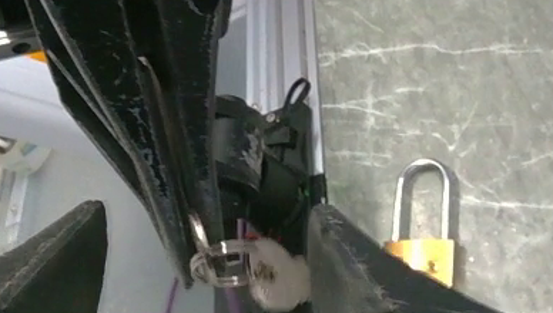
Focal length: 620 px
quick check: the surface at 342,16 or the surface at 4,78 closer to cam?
surface at 4,78
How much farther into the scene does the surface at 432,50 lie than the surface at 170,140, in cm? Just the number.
40.6
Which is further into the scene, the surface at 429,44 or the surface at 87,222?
surface at 429,44
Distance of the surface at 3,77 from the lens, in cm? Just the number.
40.6
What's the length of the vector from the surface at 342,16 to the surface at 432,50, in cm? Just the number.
12.1
